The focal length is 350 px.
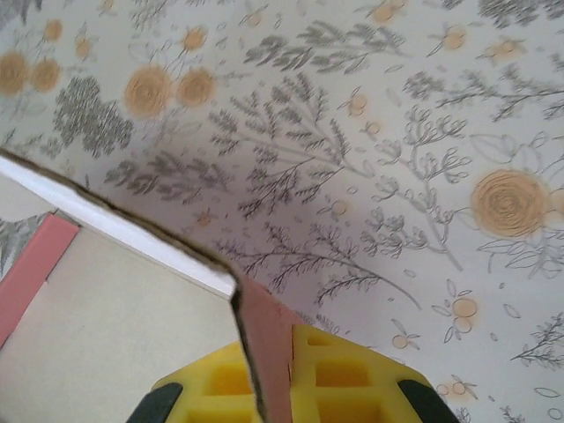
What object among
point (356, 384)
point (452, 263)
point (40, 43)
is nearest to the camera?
point (356, 384)

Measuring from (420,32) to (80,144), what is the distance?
0.876 feet

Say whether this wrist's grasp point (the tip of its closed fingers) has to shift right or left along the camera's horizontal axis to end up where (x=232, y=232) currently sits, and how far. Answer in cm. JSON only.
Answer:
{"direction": "left", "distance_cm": 3.8}

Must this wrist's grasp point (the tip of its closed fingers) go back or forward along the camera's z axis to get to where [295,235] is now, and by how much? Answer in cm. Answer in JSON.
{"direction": "forward", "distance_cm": 13.5}

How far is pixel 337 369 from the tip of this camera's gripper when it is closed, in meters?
0.02

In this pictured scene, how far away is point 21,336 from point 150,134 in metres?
0.18

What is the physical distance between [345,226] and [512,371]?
0.403ft

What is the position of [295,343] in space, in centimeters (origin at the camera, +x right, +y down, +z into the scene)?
(0.3, 3.1, 7.9)

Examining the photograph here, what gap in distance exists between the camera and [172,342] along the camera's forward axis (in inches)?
9.02

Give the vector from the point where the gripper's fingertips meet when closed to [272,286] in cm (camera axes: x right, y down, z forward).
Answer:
(-0.9, 1.5, 13.6)

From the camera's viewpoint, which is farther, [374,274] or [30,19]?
[30,19]

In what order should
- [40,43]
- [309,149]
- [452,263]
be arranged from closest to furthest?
[452,263]
[309,149]
[40,43]

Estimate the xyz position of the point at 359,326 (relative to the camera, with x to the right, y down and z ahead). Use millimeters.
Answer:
(46, 72, 214)

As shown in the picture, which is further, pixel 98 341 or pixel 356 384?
pixel 98 341

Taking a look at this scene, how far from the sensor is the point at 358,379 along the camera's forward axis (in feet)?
0.23

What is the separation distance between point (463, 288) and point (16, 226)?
34.8 cm

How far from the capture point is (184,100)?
0.26 meters

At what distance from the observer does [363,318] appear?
213 mm

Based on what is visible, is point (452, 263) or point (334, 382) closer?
point (334, 382)

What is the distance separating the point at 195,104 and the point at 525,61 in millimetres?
214

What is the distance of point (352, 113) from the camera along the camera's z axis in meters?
0.22

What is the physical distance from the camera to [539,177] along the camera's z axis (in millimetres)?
193

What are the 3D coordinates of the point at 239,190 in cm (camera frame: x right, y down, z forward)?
(-3.2, -1.4, 24.0)

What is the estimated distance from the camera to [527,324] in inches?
7.49

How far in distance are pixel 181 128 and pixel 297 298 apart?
0.15m

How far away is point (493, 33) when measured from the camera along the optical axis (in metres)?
0.20

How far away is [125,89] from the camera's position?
0.887 ft
